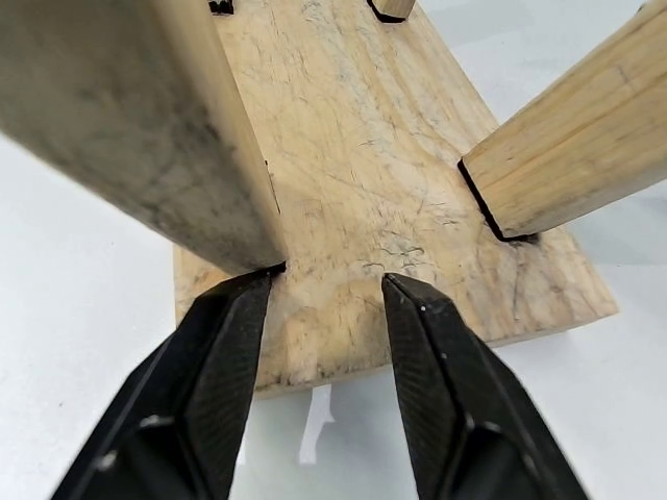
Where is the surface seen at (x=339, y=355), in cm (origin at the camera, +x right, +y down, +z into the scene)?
(0.2, 2.7, 9.6)

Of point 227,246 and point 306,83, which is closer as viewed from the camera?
point 227,246

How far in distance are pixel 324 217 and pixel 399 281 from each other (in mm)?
41

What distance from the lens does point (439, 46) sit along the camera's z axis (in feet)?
0.575

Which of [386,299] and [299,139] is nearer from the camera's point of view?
[386,299]

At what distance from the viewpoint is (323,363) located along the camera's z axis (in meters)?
0.095

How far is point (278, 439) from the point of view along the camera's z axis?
0.328 ft

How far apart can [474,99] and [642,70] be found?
8.9 cm

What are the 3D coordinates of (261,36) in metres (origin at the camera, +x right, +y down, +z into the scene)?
(-0.035, -0.112, 0.154)

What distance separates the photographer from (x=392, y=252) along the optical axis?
0.112 metres

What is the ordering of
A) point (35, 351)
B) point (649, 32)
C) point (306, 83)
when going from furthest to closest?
point (306, 83)
point (35, 351)
point (649, 32)

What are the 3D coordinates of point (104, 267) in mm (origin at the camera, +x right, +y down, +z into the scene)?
(-84, 0, 116)

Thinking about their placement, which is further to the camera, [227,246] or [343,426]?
[343,426]

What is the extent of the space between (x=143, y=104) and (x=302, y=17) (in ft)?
0.558

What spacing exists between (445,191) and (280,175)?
6.6 cm

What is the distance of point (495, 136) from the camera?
0.390 ft

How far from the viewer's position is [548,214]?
11.1cm

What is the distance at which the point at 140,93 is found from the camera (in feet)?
0.121

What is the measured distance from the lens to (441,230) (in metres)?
0.120

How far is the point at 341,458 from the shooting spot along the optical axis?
0.101 metres

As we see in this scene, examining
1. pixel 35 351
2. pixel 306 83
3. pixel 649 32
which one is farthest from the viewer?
pixel 306 83

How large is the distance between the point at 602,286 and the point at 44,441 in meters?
0.195

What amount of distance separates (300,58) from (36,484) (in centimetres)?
18.6
